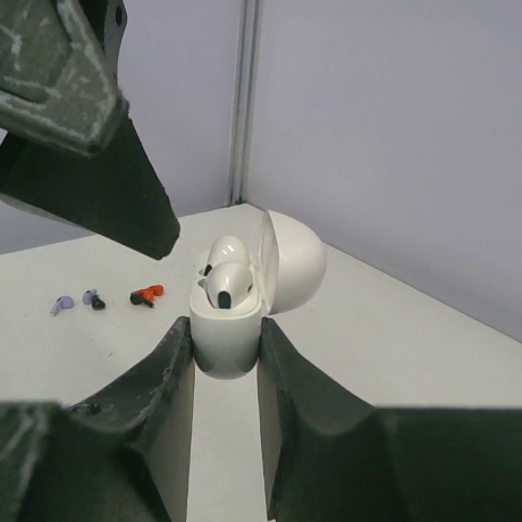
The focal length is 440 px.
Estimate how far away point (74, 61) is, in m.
0.081
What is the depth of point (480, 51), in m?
0.528
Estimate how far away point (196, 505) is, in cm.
32.9
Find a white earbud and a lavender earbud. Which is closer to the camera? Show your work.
White earbud: at (228, 283), depth ≈ 12.0 cm
Lavender earbud: at (65, 301), depth ≈ 53.8 cm
Comparison: 12.0 < 53.8
Closer to the camera: white earbud
